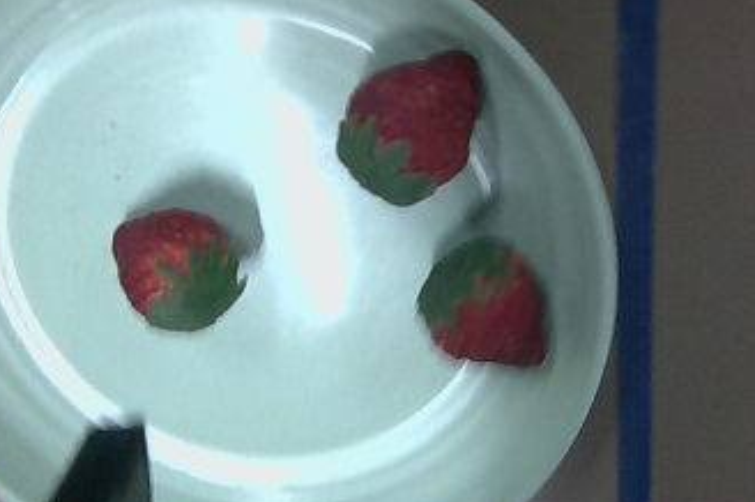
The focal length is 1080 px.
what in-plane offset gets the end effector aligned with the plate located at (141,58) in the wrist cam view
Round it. Needs 8 cm to the left and 5 cm up to point at the plate located at (141,58).
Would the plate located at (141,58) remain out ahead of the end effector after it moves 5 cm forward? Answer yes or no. Yes.
